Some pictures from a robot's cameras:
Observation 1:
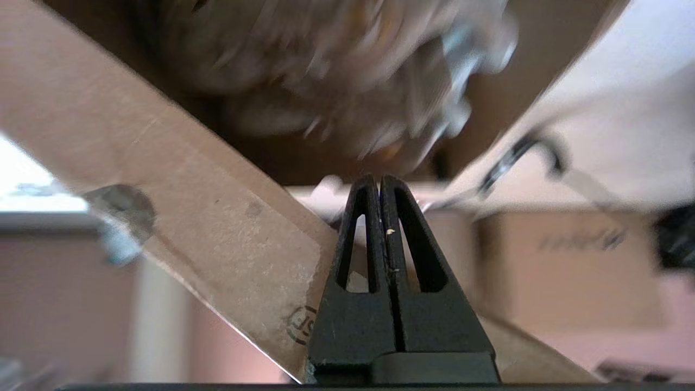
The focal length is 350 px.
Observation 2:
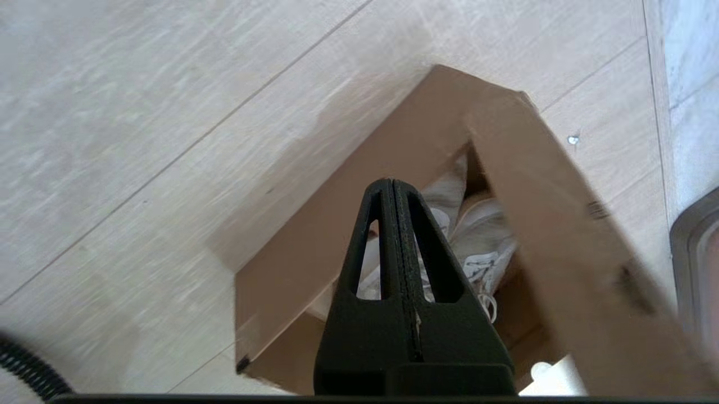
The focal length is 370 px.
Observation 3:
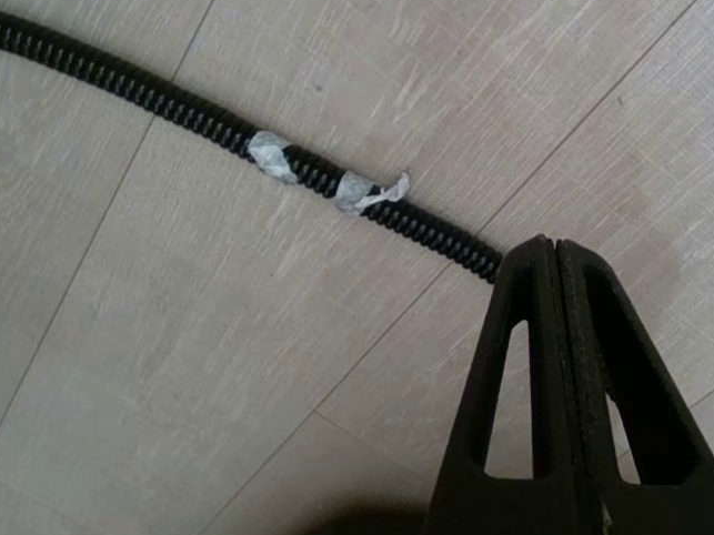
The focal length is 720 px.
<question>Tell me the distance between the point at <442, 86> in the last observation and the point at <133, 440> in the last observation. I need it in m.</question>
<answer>0.44 meters</answer>
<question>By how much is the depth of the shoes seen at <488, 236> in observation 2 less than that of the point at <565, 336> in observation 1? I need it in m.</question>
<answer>0.69 meters</answer>
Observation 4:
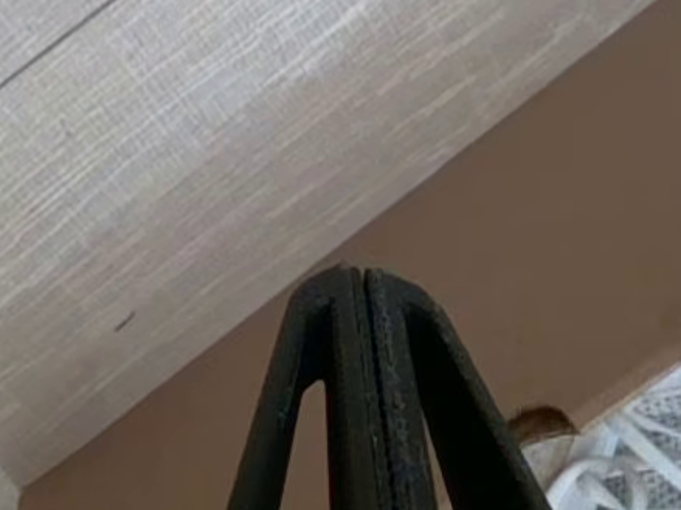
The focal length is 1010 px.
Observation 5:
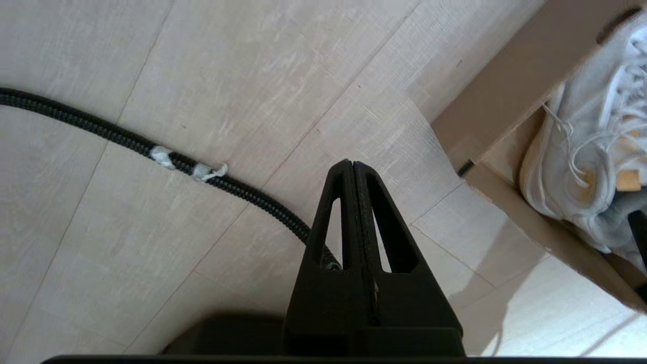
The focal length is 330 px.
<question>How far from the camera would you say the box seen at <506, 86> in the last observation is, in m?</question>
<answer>0.30 meters</answer>
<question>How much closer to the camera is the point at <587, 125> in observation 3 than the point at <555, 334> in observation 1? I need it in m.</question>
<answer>0.64 meters</answer>
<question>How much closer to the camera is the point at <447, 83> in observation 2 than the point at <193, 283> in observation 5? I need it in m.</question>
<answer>0.27 meters</answer>
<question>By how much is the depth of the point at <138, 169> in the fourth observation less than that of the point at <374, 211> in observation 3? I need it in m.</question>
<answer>0.16 meters</answer>
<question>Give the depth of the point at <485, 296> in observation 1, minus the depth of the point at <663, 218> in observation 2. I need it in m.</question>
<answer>0.69 meters</answer>
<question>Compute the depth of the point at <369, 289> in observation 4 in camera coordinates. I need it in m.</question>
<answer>0.13 meters</answer>
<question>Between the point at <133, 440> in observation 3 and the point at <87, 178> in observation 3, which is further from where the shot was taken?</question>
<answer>The point at <133, 440> in observation 3</answer>
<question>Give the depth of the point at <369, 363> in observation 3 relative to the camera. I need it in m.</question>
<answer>0.54 meters</answer>
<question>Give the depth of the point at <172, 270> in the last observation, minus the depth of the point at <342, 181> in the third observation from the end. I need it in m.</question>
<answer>0.12 meters</answer>
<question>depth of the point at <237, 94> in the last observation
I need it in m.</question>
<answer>0.40 meters</answer>
